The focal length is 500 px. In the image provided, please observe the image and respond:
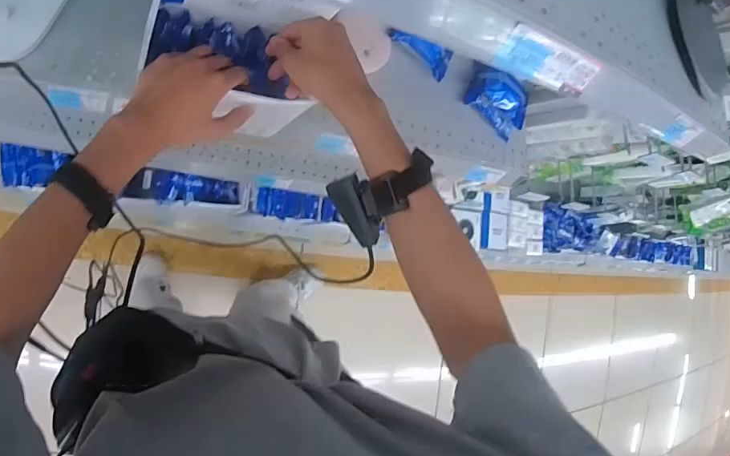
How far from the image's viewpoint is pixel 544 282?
77.89 inches

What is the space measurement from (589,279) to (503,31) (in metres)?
2.079

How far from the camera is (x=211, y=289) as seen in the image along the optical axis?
1305 mm

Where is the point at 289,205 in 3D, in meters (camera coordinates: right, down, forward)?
(-0.188, -0.055, 1.221)

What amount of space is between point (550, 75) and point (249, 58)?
1.130 ft

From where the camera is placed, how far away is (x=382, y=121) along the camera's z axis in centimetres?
44.4

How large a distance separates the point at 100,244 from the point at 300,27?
1.105 metres

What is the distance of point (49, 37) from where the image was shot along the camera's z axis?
1.633ft

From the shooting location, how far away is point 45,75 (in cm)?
50.9

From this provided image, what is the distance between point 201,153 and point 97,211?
2.008 feet

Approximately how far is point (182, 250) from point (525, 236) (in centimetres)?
115.6

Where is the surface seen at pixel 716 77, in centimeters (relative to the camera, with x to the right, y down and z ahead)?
(45.5, -18.0, 49.4)

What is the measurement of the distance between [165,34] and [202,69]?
0.125 m

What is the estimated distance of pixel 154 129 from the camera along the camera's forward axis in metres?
0.406

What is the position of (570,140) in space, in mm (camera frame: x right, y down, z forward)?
(402, -163, 895)

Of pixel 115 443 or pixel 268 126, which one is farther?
pixel 268 126

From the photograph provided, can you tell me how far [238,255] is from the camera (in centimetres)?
149.8

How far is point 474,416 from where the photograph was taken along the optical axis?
0.338 meters

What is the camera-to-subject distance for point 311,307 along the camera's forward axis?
1965 mm
